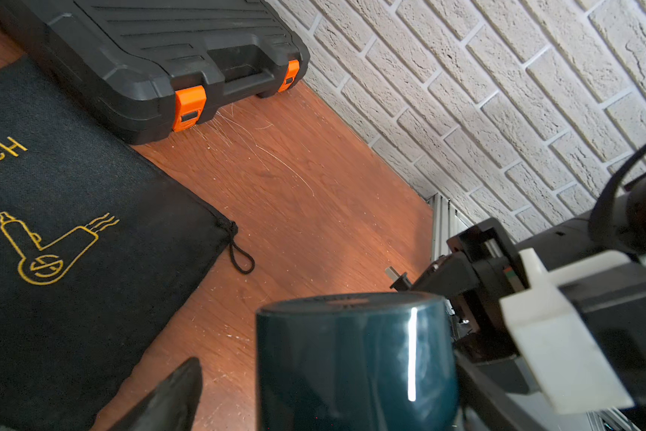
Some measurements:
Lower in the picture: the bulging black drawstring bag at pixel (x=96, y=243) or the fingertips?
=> the fingertips
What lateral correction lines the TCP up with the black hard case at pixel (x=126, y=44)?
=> left by 0.19 m
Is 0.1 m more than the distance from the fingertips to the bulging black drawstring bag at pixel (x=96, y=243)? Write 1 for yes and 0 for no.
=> 0
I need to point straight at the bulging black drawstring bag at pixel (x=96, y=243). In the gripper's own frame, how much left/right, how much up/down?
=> left by 0.20 m, down by 0.03 m
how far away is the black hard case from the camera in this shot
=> 0.25 m
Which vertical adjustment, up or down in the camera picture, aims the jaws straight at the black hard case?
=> up
